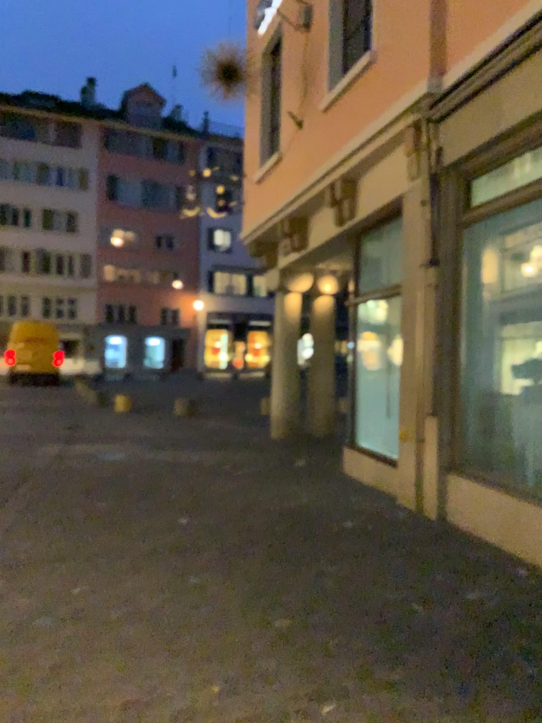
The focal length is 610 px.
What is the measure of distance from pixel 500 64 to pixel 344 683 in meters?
3.82

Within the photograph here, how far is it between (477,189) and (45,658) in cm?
421

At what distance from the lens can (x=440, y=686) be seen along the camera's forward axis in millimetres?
2439

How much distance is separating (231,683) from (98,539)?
2262 millimetres

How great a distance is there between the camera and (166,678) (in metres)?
2.51

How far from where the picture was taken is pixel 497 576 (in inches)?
143

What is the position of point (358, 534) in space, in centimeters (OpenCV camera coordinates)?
(66, 135, 457)

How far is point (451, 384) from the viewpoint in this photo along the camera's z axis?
16.2 feet

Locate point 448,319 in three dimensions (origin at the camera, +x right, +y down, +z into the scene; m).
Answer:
(1.45, -0.28, 4.94)

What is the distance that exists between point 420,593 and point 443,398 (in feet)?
6.26

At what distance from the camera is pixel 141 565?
153 inches

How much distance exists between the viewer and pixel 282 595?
11.1 ft

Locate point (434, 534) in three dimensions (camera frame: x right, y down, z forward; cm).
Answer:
(123, 135, 457)

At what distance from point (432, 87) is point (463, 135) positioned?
1.92 feet

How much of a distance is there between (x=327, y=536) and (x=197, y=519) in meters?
1.13

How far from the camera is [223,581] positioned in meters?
3.60

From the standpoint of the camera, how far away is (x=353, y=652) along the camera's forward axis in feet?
8.93

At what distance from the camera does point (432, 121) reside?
4988 millimetres
